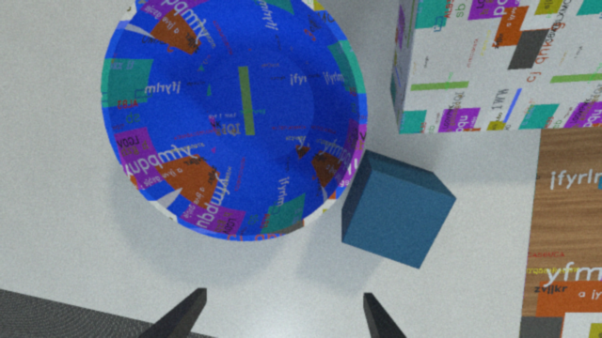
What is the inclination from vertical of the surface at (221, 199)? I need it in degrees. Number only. 22
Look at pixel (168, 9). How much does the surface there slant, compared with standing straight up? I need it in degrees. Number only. 12
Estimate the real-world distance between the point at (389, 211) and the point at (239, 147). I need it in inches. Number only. 4
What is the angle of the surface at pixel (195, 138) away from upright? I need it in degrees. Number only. 34
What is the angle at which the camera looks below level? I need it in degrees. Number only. 71
